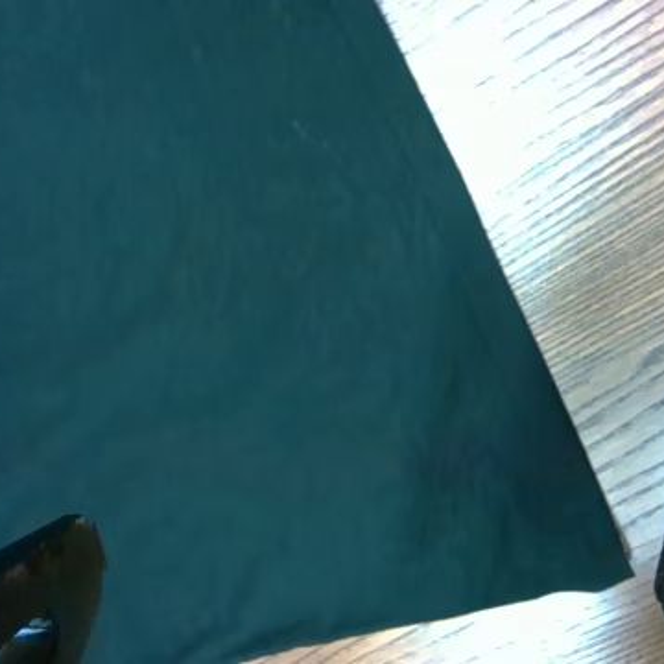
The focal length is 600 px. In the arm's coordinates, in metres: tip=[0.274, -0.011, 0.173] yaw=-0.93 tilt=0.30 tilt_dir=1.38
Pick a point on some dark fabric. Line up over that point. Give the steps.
Dark fabric: pixel (161, 323)
Spot straight below the gripper: (464, 324)
Error right in the picture ≈ -0.153 m
Error up in the picture ≈ -0.007 m
Picture right, in the arm's axes = (cos(yaw), sin(yaw)) = (cos(-0.93), sin(-0.93)) = (0.598, -0.802)
Picture up, in the arm's axes = (-sin(yaw), cos(yaw)) = (0.802, 0.598)
Move = error right × picture right + error up × picture up = -0.153 × (0.598, -0.802) + (-0.007) × (0.802, 0.598) = (-0.097, 0.119) m
Goal = tip + move = (0.274, -0.011) + (-0.097, 0.119) = (0.177, 0.108) m
Distance to move = √((-0.097)² + 0.119²) = 0.154 m
Lined up to begin with (within 0.02 m)? 0.154 ≥ 0.02, so no
